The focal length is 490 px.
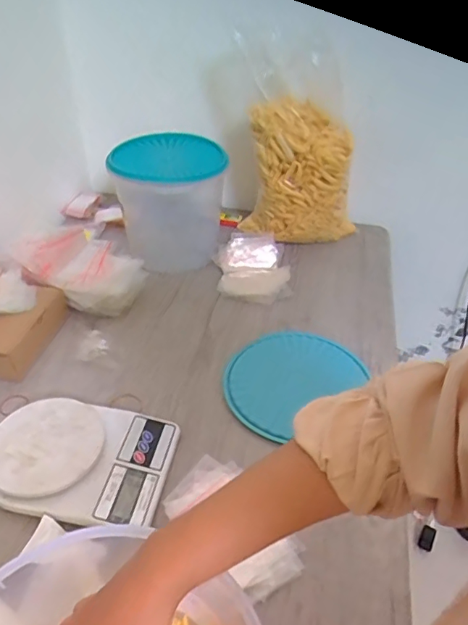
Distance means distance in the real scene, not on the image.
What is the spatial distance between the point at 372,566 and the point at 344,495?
265 mm

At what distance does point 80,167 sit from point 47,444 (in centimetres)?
79.4

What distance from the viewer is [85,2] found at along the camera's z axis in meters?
0.949

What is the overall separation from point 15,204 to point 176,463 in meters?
0.702

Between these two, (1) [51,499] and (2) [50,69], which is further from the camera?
(2) [50,69]

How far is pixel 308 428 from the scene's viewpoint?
0.330m

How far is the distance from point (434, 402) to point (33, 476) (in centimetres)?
44.1

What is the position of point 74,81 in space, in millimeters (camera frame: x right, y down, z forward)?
(-341, -493, 1056)

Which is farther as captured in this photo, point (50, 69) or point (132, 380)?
point (50, 69)

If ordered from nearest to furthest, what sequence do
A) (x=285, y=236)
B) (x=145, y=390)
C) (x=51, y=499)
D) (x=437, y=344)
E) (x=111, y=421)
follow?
(x=51, y=499)
(x=111, y=421)
(x=145, y=390)
(x=285, y=236)
(x=437, y=344)

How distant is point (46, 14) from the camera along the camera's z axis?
3.205 feet

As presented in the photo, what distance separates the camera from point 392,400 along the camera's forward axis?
0.324 m

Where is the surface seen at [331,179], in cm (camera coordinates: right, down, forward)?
(18.1, -24.7, 91.9)

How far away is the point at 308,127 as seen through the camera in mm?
917

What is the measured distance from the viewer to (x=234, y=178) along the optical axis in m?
1.018

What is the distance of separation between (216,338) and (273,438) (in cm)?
23.1

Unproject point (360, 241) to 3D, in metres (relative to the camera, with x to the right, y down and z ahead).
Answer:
(0.278, -0.157, 1.086)

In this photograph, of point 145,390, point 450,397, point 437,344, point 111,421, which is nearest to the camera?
point 450,397

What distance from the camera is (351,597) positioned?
19.24 inches

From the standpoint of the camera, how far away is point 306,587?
1.622ft

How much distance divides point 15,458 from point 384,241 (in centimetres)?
92.3

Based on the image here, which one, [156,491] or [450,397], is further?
[156,491]

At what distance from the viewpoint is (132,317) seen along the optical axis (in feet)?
2.638
